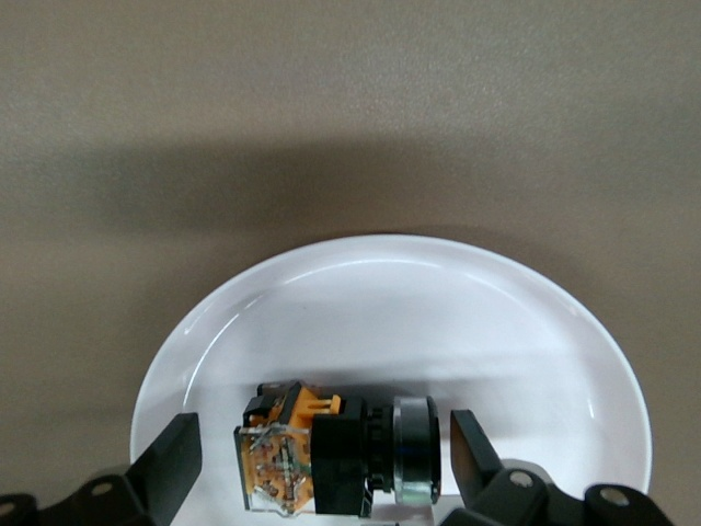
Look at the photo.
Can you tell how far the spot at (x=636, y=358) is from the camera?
Estimated at 159 millimeters.
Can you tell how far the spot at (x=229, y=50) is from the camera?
Estimated at 133 millimeters.
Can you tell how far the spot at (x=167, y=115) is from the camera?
Estimated at 139 millimeters.
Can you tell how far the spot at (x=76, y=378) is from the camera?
Estimated at 166 millimeters.
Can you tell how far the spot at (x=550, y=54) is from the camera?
Estimated at 131 millimeters.
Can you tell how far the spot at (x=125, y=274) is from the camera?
Estimated at 154 millimeters.
